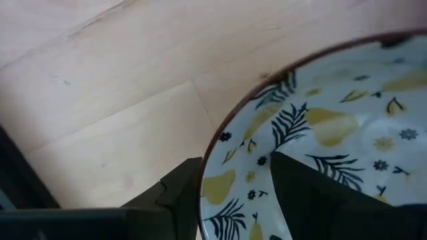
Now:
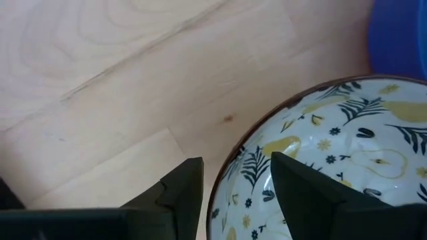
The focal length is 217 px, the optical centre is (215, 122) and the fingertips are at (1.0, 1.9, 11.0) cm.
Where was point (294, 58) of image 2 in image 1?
[355, 7]
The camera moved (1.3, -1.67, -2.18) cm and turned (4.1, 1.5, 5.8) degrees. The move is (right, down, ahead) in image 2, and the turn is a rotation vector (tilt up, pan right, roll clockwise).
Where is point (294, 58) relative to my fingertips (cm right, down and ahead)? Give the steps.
In image 1: (355, 7)
Lens distortion: small
With the camera's turn undone = (355, 7) rotated by (-4.1, -1.5, -5.8) degrees = (331, 15)
Disparity in y = 15 - 58 = -43 px
Pixels from centre = 15 - 122 = -107 px
Depth = (focal length * move down - pixels from centre * move ahead) / disparity = (217 * (-1.67) - (-107) * (-2.18)) / (-43) = (-362.39 - 233.26) / (-43) = -595.65 / (-43) = 13.9 cm
Right of the camera = (x - centre x) * depth / focal length = (294 - 215) * 13.9 / 217 = 5.1 cm
Down from the camera = (y - centre y) * depth / focal length = (58 - 122) * 13.9 / 217 = -4.1 cm
Offset = (right, down, depth) - fingertips = (5.1, -4.1, 13.9) - (1.0, 1.9, 11.0) = (4.1, -6.0, 2.9) cm
Between the fingers? no
